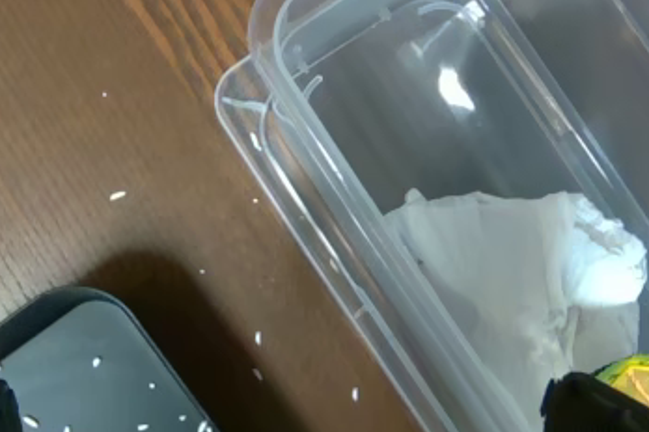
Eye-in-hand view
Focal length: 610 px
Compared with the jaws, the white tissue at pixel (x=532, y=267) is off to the right.
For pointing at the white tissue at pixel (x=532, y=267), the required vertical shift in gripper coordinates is down.
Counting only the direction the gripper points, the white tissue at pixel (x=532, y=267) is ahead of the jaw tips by 143 millimetres.
